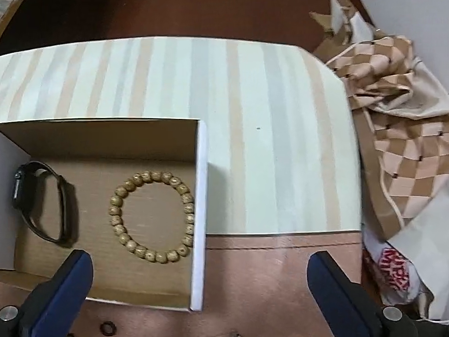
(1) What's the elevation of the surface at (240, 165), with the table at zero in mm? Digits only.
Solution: 0
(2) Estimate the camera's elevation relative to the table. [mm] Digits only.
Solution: 233
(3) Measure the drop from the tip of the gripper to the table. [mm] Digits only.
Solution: 99
